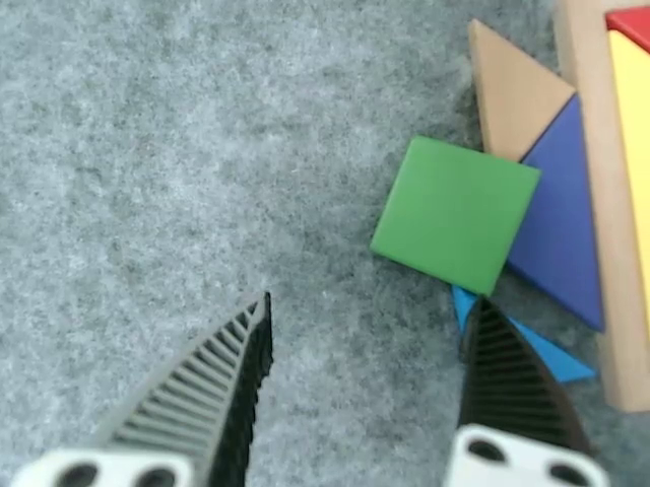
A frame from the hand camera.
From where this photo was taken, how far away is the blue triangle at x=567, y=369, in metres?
0.128
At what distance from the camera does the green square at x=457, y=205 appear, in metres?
0.122
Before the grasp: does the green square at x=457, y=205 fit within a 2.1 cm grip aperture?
no
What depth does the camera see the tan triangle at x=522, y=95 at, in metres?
0.127
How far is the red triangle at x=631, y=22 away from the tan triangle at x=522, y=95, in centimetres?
3.3
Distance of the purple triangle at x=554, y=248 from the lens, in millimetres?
127
